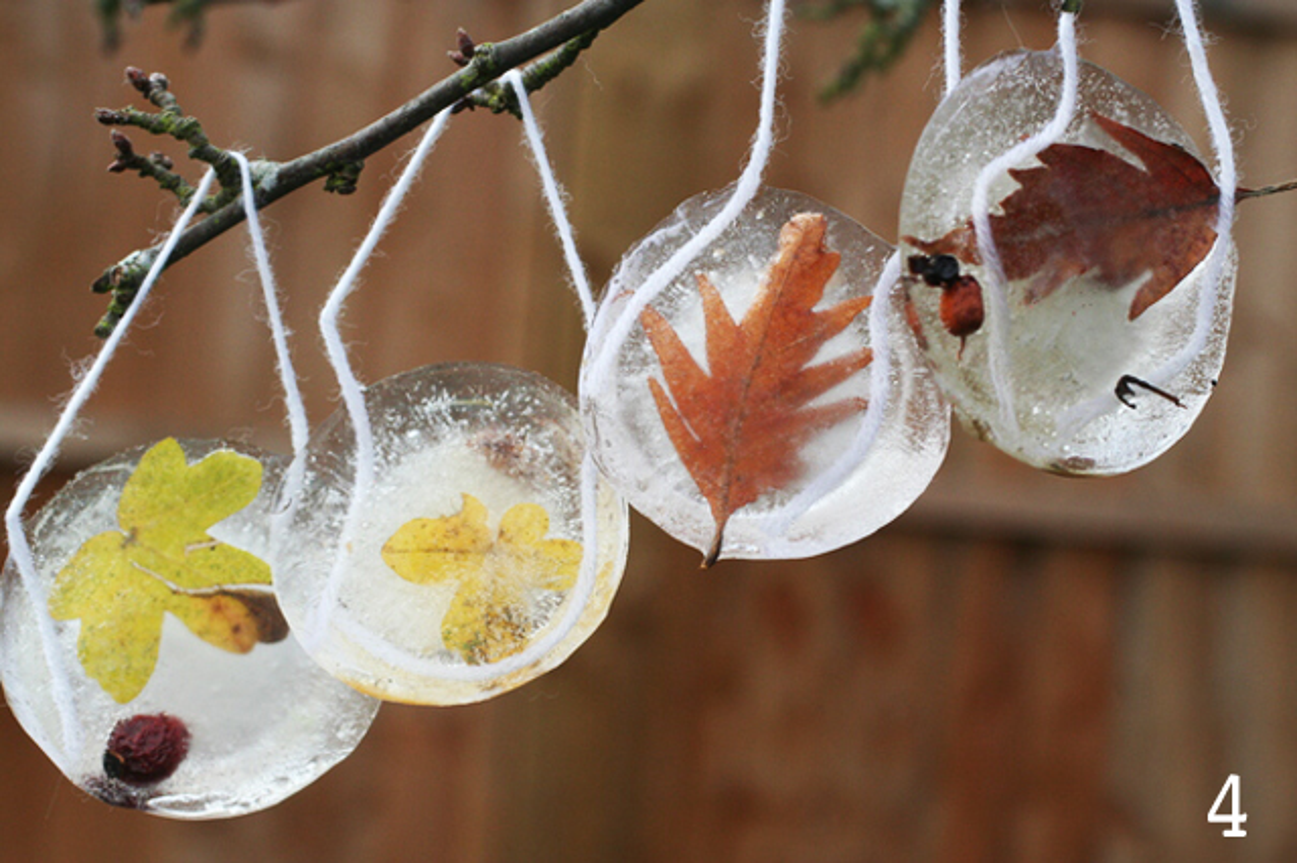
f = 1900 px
How wide does the ice ornament with orange oak leaf at [765, 383] measure, in centimeters? No need to be exact.
9 cm.
Quick check: width of the yellow maple leaf in ice at [167, 570], in centimeters? No need to be exact.
5 cm.
Tell me how long the orange oak leaf in ice at [758, 375] is, end to end. (in centimeters) No need to be exact.
9 cm.
